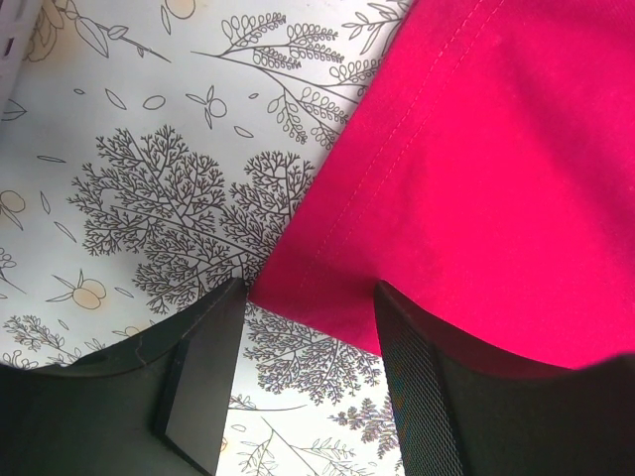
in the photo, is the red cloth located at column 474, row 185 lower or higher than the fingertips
higher

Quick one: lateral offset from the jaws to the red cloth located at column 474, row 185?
58 millimeters to the right

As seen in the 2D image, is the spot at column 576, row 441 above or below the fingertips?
below

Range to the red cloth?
133 millimeters

